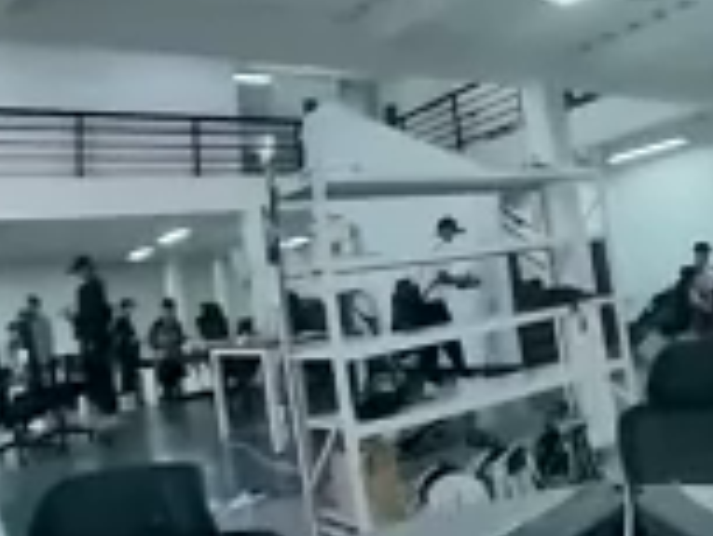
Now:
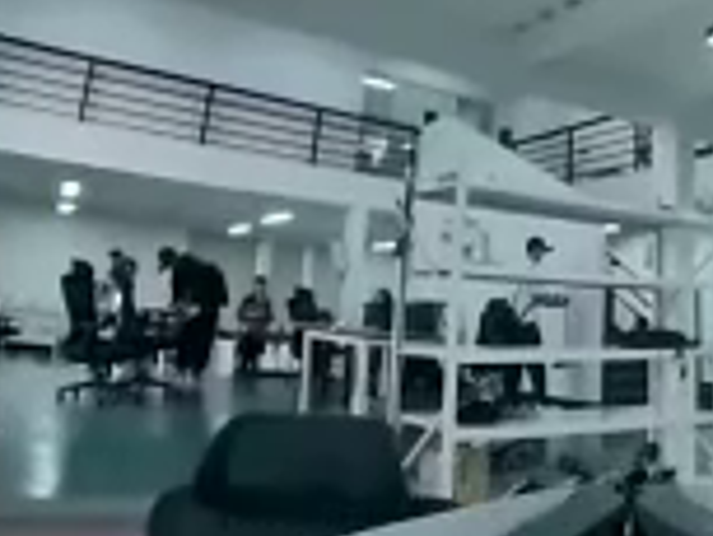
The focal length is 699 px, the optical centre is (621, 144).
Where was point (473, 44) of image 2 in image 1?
[319, 32]
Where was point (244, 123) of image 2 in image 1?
[120, 146]
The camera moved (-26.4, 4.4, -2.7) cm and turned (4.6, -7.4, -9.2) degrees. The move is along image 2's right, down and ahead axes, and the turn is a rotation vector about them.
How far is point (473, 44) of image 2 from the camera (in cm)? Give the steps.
Match in image 1: (319, 32)
Lens distortion: too large to triangulate
Depth by eye: about 413.1 cm
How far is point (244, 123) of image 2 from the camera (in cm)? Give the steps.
Match in image 1: (120, 146)
Lens distortion: too large to triangulate
Depth by eye: about 495.4 cm
